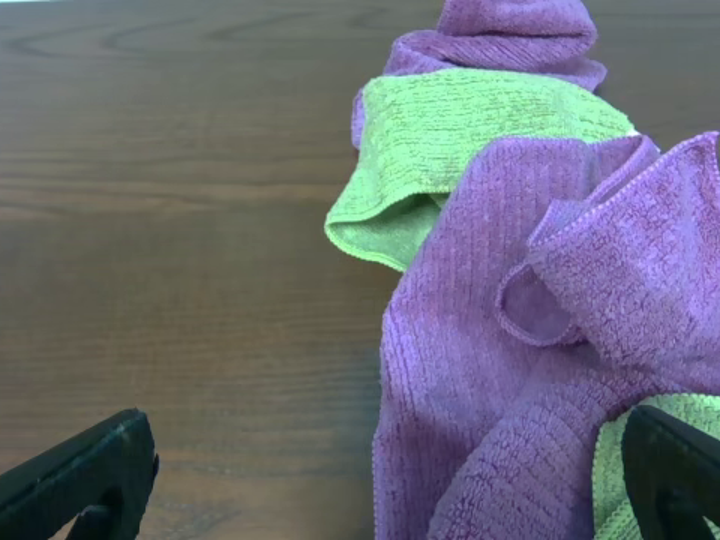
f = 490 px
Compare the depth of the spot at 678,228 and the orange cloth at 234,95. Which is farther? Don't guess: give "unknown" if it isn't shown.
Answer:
unknown
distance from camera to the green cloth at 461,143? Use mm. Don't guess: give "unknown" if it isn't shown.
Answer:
about 246 millimeters
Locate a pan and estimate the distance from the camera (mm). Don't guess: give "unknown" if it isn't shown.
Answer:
unknown
